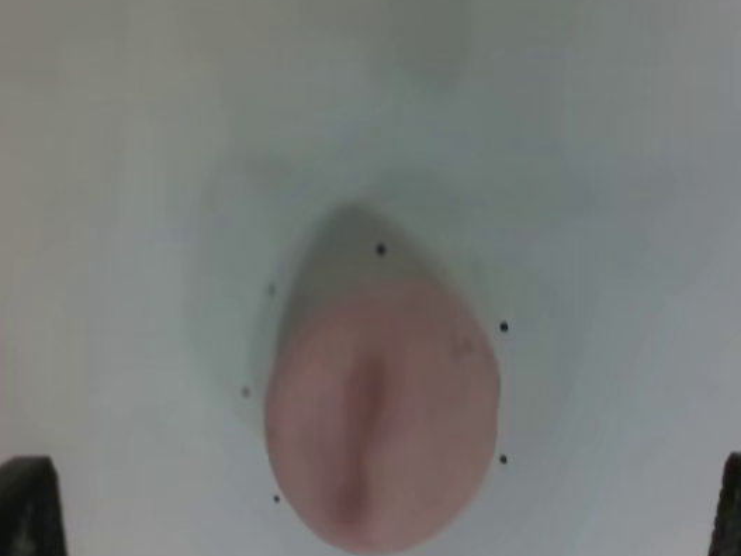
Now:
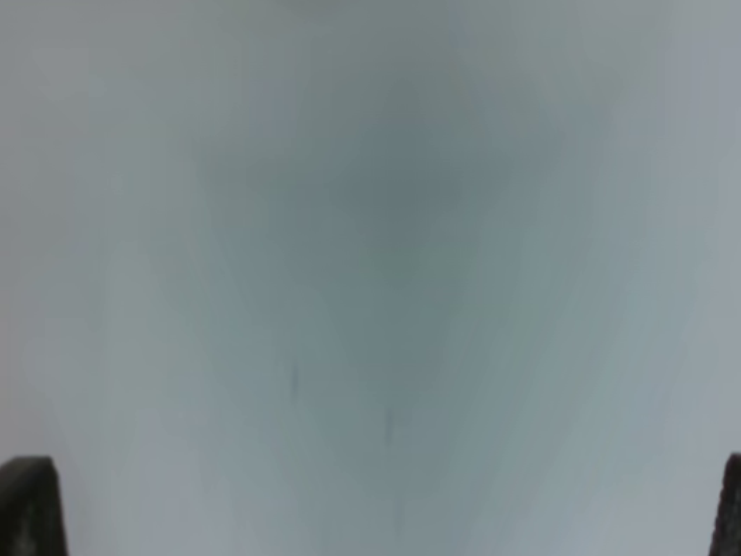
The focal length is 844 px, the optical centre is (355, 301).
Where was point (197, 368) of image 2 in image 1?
[219, 174]
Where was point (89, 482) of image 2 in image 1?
[59, 322]
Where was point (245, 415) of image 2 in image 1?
[282, 248]
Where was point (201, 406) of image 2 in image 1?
[222, 229]
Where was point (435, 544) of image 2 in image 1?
[530, 442]
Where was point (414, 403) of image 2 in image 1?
[523, 247]
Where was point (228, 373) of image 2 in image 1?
[263, 186]
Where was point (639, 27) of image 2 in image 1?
out of view
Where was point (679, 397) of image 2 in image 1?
out of view
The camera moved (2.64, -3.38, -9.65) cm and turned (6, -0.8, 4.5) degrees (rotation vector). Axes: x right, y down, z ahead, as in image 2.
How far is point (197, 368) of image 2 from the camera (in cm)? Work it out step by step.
In image 1: (219, 174)
Lens distortion: small
Corrected for the turn = (219, 174) rotated by (-6, 0.8, -4.5) degrees = (226, 274)
Shift in y = 274 - 368 = -94 px
Pixels from centre = 274 - 301 = -27 px
Depth = (focal length · move down - pixels from centre · move ahead) / shift = (844 · (-3.38) - (-27) · (-9.65)) / (-94) = (-2852.72 - 260.55) / (-94) = -3113.27 / (-94) = 33.1 cm
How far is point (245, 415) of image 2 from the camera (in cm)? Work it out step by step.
In image 1: (282, 248)
Lens distortion: small
Corrected for the turn = (282, 248) rotated by (-6, 0.8, -4.5) degrees = (293, 342)
Shift in y = 342 - 415 = -73 px
Pixels from centre = 342 - 301 = 41 px
Depth = (focal length · move down - pixels from centre · move ahead) / shift = (844 · (-3.38) - 41 · (-9.65)) / (-73) = (-2852.72 - (-395.65)) / (-73) = -2457.07 / (-73) = 33.7 cm
